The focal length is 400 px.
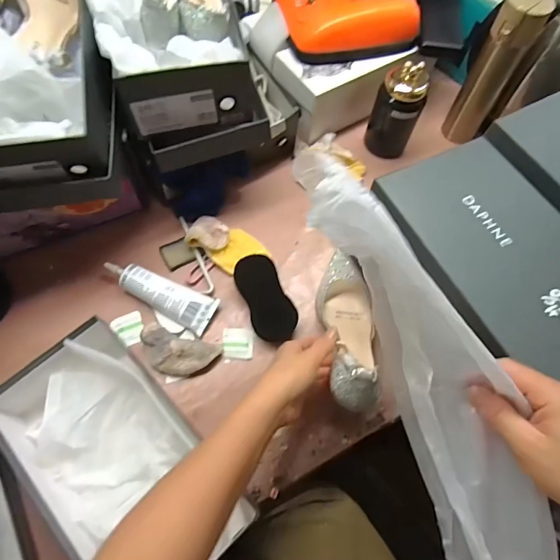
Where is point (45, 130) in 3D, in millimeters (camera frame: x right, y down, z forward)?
(-241, -153, 412)

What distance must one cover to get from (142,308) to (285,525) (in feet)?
1.126

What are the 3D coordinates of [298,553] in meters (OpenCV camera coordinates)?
(0.021, 0.315, 0.463)

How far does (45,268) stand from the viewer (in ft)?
2.011

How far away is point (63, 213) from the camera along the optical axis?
1.928 feet

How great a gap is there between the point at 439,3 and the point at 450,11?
0.027m

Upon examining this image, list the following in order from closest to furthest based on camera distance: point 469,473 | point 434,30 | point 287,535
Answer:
point 469,473, point 287,535, point 434,30

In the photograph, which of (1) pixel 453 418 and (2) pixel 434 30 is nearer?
(1) pixel 453 418

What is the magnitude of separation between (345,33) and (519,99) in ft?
1.083

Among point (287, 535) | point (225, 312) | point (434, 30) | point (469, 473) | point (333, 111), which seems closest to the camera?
point (469, 473)

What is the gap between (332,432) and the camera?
52.1 centimetres

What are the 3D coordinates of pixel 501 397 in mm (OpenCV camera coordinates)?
(176, 93, 319)

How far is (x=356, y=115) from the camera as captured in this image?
71.1 centimetres

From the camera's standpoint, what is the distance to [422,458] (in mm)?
335

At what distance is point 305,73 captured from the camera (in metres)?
0.657

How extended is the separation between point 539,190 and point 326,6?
0.434 meters

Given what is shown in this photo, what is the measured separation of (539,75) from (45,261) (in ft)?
2.788

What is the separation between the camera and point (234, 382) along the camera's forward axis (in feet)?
1.810

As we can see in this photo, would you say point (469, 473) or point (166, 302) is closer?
point (469, 473)

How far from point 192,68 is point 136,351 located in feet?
1.222

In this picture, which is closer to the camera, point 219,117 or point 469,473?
point 469,473

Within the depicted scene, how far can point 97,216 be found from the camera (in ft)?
2.041

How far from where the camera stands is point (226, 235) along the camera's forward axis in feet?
2.034
